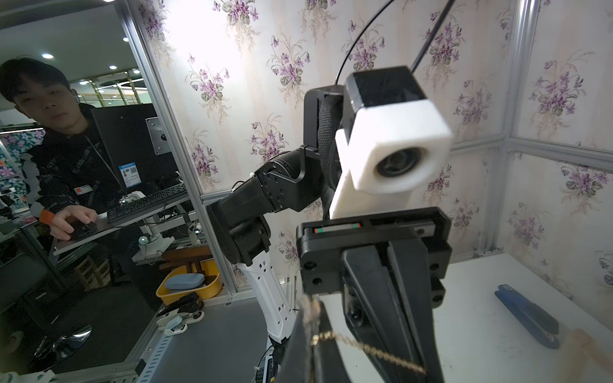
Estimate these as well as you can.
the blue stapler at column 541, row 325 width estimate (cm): 5.9
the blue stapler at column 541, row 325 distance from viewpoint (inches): 20.3
